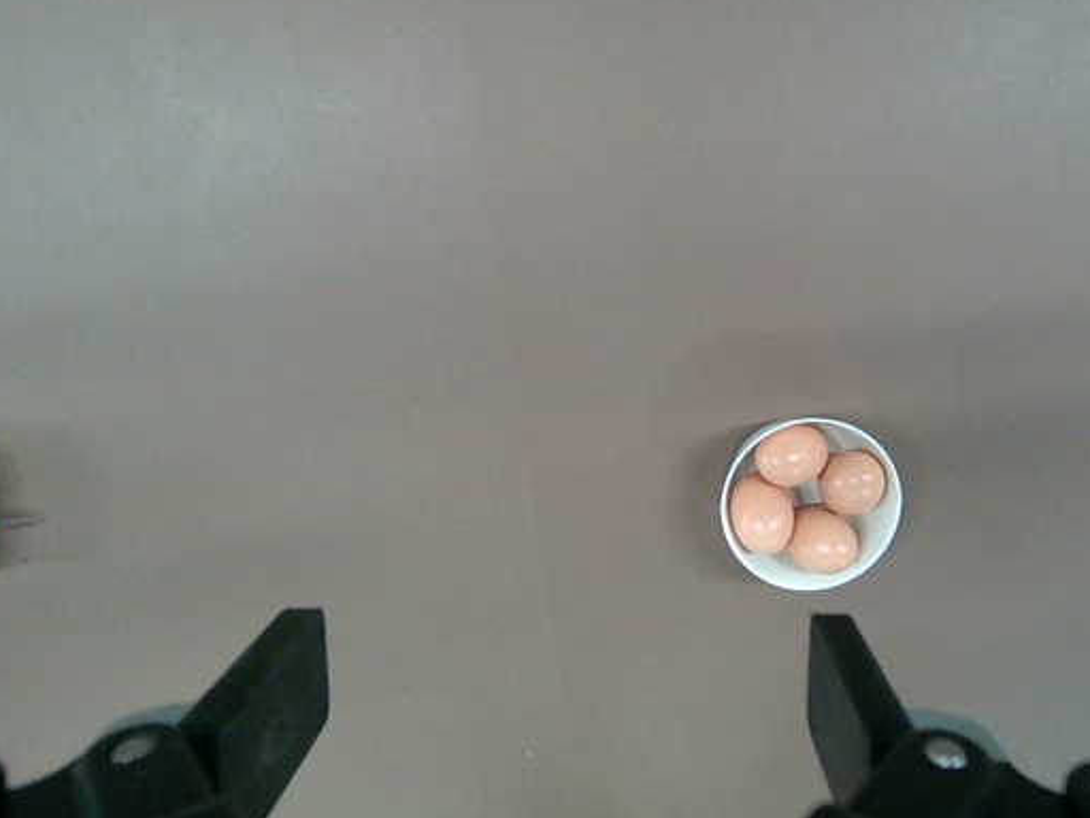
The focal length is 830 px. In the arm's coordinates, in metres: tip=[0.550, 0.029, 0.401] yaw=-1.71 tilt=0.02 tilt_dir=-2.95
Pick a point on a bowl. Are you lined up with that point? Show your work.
Bowl: pixel (876, 529)
Spot straight below the gripper: (602, 338)
Error right in the image ≈ 0.179 m
Error up in the image ≈ -0.124 m
Image right, in the arm's axes = (cos(yaw), sin(yaw)) = (cos(-1.71), sin(-1.71)) = (-0.139, -0.990)
Image up, in the arm's axes = (-sin(yaw), cos(yaw)) = (0.990, -0.139)
Move = error right × image right + error up × image up = 0.179 × (-0.139, -0.990) + (-0.124) × (0.990, -0.139) = (-0.148, -0.160) m
Goal = tip + move = (0.550, 0.029) + (-0.148, -0.160) = (0.402, -0.131) m
Distance to move = √((-0.148)² + (-0.160)²) = 0.218 m
Lined up (within 0.02 m)? 0.218 ≥ 0.02, so no
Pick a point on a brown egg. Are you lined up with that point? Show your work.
Brown egg: pixel (758, 508)
Spot straight below the gripper: (602, 338)
Error right in the image ≈ 0.100 m
Error up in the image ≈ -0.105 m
Image right, in the arm's axes = (cos(yaw), sin(yaw)) = (cos(-1.71), sin(-1.71)) = (-0.139, -0.990)
Image up, in the arm's axes = (-sin(yaw), cos(yaw)) = (0.990, -0.139)
Move = error right × image right + error up × image up = 0.100 × (-0.139, -0.990) + (-0.105) × (0.990, -0.139) = (-0.118, -0.084) m
Goal = tip + move = (0.550, 0.029) + (-0.118, -0.084) = (0.432, -0.055) m
Distance to move = √((-0.118)² + (-0.084)²) = 0.145 m
Lined up (within 0.02 m)? 0.145 ≥ 0.02, so no
